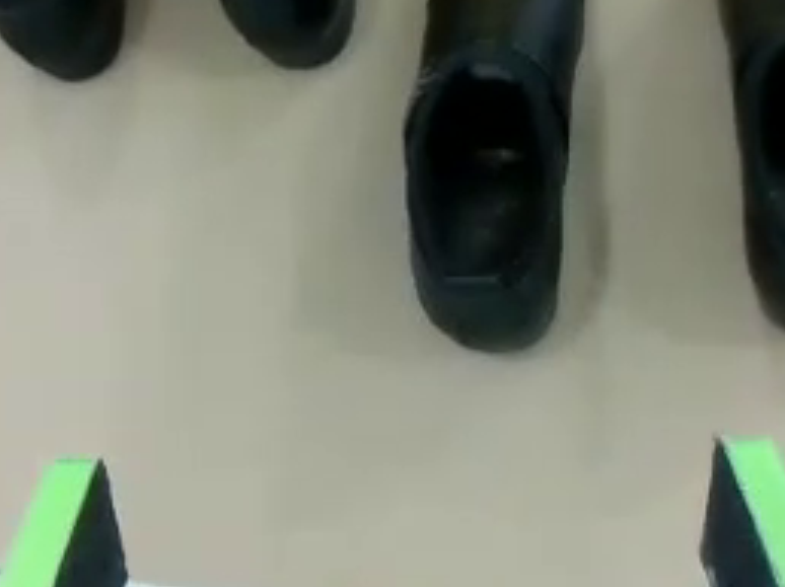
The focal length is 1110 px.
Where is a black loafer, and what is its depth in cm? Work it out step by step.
Pixel: (488, 135)
Endpoints: (411, 100), (568, 114)
Size in the image = sqrt((568 - 411)**2 + (114 - 100)**2) = 158 px
Physical size ~ 7.3 cm
Depth = focal length * physical size / size in the image = 1110 * 7.3 / 158 = 51.3 cm
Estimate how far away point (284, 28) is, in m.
0.58
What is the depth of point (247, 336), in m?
0.59
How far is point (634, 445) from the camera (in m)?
0.52
